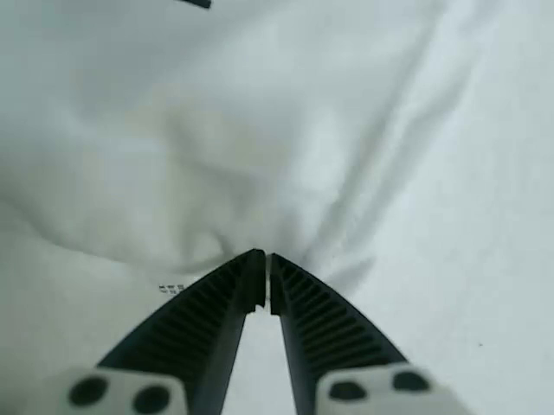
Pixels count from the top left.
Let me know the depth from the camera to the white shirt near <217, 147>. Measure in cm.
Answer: Close to 13.5 centimeters.
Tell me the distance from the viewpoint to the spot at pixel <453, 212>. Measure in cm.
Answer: That's 14.2 centimeters.
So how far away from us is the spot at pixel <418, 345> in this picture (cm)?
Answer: Depth: 15.6 centimeters.
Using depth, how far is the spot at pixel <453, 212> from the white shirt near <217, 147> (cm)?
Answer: ~8.7 centimeters
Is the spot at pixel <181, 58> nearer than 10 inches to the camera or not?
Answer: Yep
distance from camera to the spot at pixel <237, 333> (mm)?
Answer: About 111 millimeters.
